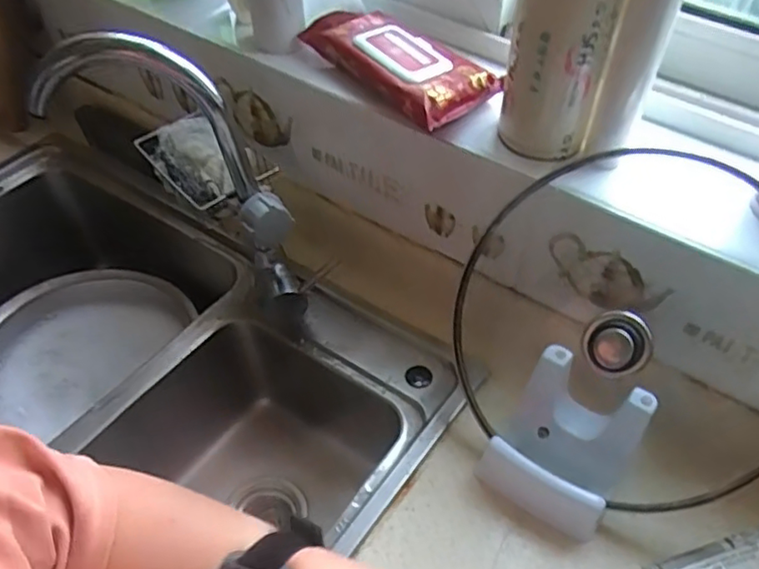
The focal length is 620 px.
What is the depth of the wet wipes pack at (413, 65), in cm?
65.1
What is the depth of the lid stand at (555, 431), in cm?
59.4
